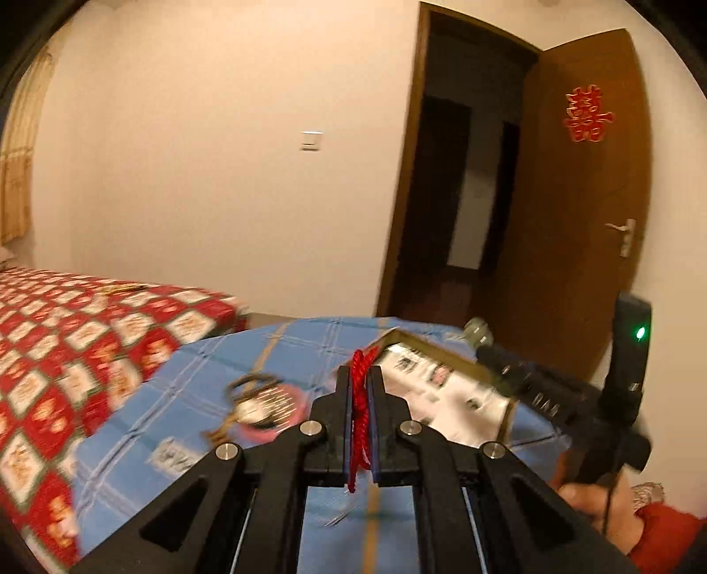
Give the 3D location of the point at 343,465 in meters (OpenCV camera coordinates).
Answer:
(-0.004, 0.045, 0.067)

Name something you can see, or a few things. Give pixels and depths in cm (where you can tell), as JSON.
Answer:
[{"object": "red cord", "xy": [359, 411]}, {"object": "tin", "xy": [445, 388], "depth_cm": 34.0}, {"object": "red patterned cover", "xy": [66, 336]}]

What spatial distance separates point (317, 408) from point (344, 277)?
4.392 ft

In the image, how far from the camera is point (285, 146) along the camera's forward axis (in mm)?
1111

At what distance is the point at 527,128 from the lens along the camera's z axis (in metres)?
1.15

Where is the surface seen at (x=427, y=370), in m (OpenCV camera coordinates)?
(0.099, 0.093, 0.366)

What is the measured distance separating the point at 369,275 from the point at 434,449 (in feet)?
4.50

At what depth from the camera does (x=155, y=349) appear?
326mm

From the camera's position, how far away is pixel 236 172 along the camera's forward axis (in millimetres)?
1139

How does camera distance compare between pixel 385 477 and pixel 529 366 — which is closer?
pixel 385 477

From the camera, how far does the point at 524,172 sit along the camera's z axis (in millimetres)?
1270

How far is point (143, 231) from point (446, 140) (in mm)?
2865

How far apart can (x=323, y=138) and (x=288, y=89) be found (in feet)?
1.09

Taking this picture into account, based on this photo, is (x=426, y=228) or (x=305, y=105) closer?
(x=305, y=105)

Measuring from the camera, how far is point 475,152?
2485mm

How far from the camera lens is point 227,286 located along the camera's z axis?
1391mm

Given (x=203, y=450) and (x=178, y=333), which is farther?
(x=178, y=333)

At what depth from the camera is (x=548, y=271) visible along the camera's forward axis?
3.597 feet
